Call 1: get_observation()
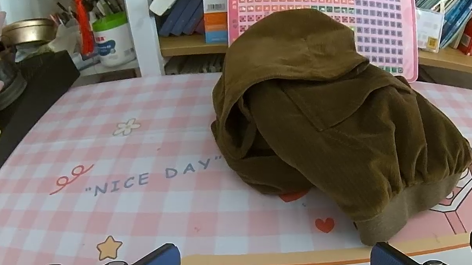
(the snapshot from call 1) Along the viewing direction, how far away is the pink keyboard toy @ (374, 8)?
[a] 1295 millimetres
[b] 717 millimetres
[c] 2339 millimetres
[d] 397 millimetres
[d] 397 millimetres
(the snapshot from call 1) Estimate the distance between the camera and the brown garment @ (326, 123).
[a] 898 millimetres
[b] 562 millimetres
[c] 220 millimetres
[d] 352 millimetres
[c] 220 millimetres
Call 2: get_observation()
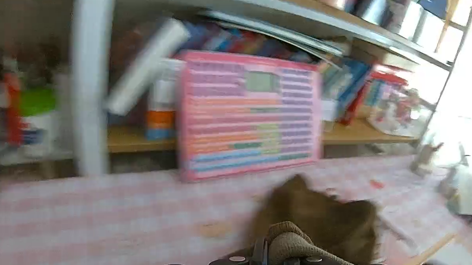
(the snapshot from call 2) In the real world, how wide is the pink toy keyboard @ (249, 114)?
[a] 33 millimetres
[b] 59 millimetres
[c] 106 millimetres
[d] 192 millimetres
[d] 192 millimetres
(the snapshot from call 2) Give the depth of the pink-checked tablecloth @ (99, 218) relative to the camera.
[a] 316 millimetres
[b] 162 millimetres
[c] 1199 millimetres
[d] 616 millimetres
[a] 316 millimetres
